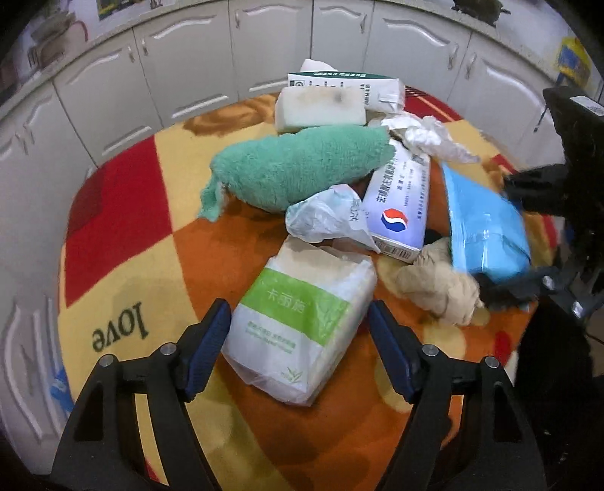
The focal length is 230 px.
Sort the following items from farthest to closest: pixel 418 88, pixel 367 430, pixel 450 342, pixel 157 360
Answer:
pixel 418 88 > pixel 450 342 > pixel 367 430 > pixel 157 360

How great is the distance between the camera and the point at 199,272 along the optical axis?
141mm

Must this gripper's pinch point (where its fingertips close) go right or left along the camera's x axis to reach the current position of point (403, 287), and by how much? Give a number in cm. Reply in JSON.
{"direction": "right", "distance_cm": 6.2}

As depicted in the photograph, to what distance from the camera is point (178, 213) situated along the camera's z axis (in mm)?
164

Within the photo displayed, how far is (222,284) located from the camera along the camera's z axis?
138 millimetres

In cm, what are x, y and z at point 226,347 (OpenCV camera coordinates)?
(-3.5, 4.8, 10.2)

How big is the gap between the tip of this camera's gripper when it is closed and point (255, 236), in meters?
0.056

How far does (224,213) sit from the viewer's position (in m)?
0.164

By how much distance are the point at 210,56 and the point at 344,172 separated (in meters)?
1.214

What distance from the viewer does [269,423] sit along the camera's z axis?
0.098 m

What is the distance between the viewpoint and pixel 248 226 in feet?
0.520

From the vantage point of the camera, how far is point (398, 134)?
6.84 inches

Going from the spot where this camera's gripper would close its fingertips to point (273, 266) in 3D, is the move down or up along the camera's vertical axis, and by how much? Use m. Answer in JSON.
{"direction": "up", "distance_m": 0.025}

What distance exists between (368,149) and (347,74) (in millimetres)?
116

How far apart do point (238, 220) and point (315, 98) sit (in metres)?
0.100

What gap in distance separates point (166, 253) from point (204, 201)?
50 mm

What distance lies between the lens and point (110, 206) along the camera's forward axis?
168 mm

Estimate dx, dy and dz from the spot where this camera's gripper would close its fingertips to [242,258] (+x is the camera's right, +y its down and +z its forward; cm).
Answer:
(-3.6, -2.8, 1.6)

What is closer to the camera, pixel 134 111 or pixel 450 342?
pixel 450 342

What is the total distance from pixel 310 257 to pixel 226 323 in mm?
54

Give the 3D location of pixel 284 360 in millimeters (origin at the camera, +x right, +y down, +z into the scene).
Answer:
(-6, 50, 95)

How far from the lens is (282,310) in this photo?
0.349 ft

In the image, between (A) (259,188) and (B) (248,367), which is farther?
(A) (259,188)

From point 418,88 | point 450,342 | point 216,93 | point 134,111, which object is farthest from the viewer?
point 216,93

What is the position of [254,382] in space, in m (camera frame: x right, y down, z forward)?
(-0.021, 0.065, 0.097)

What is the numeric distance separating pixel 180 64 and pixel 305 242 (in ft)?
4.029
